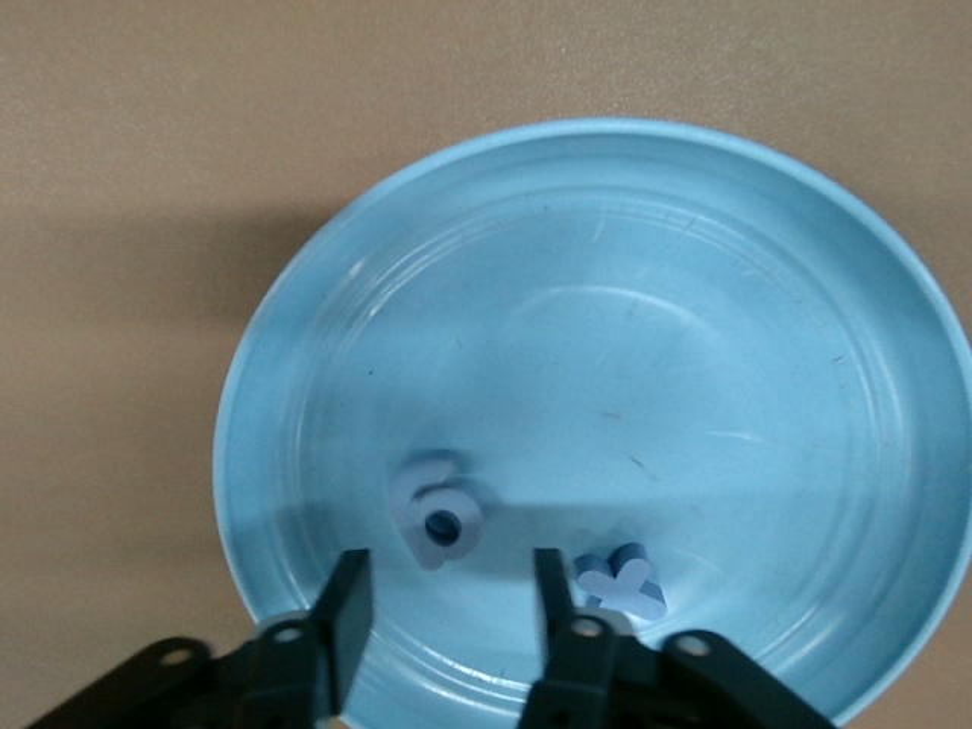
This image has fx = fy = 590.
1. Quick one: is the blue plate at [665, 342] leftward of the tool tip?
No
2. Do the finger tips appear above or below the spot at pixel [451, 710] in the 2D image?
Above
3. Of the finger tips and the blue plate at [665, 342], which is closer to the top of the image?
The blue plate at [665, 342]
